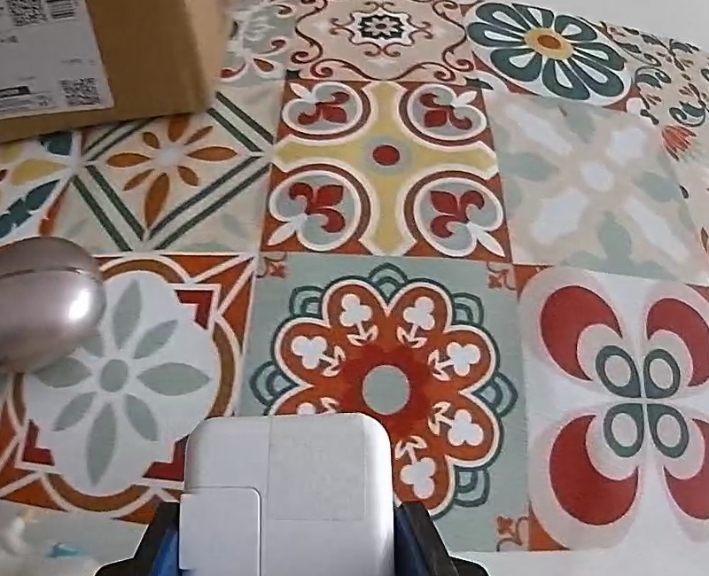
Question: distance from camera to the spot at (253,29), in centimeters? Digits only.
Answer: 27.2

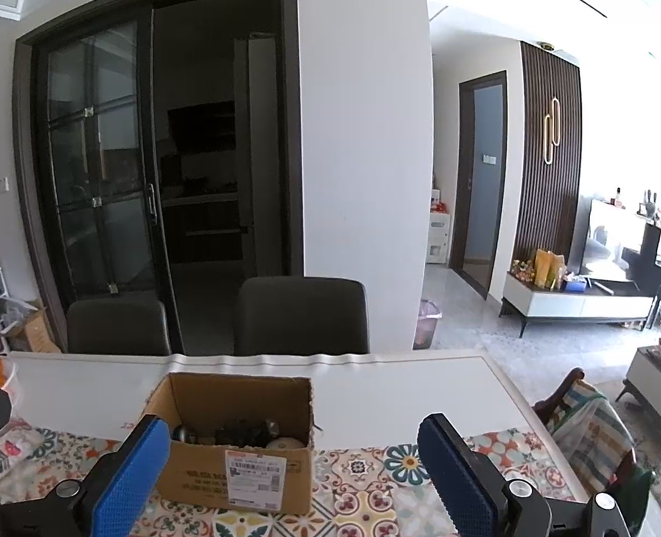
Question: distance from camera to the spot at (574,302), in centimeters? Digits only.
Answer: 226.2

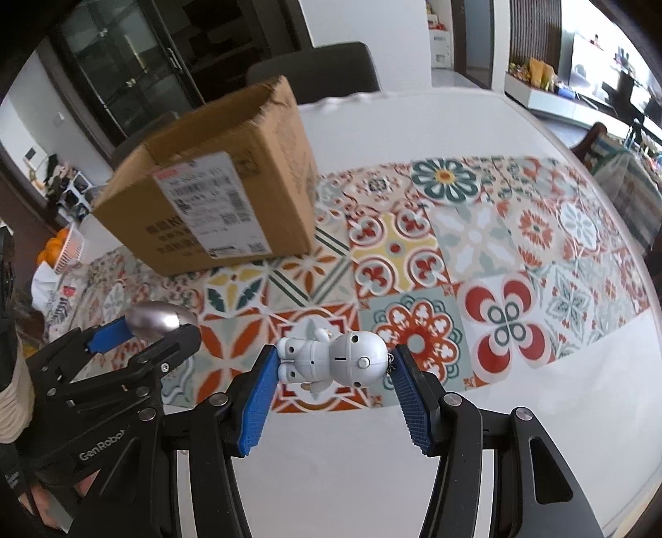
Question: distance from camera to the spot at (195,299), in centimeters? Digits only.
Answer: 28.1

